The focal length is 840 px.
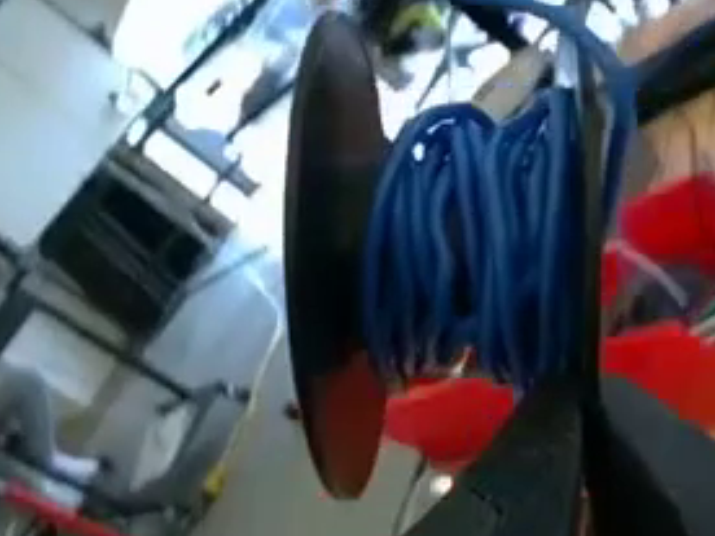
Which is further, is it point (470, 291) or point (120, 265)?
point (120, 265)

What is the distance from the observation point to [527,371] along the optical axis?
0.114 m

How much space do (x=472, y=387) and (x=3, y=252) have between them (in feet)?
10.061

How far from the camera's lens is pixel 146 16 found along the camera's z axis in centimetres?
395.8

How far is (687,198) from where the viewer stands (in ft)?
1.418

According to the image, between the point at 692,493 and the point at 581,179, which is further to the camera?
the point at 581,179

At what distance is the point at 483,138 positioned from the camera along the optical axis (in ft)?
0.397

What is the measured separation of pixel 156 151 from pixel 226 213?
1.463 ft

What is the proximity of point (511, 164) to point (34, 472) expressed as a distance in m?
3.311

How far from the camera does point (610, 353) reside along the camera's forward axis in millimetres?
400

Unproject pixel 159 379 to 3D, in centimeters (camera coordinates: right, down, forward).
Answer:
(-77.8, 45.1, 355.5)

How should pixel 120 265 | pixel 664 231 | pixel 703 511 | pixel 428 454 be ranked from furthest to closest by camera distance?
1. pixel 120 265
2. pixel 428 454
3. pixel 664 231
4. pixel 703 511

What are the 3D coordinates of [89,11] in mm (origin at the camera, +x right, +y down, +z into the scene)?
(-1212, -1186, 4122)

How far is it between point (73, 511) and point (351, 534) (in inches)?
54.39

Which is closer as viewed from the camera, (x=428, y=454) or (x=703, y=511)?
(x=703, y=511)

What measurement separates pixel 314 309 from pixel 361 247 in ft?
0.045

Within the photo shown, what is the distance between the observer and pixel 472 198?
0.118m

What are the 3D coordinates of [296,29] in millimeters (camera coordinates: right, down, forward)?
(-186, -777, 2804)

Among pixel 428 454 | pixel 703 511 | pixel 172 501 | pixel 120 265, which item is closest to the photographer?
pixel 703 511

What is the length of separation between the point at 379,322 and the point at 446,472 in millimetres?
479

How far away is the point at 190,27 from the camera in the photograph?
393.9cm

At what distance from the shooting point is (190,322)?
4.514m

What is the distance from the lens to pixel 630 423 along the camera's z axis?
0.269 ft
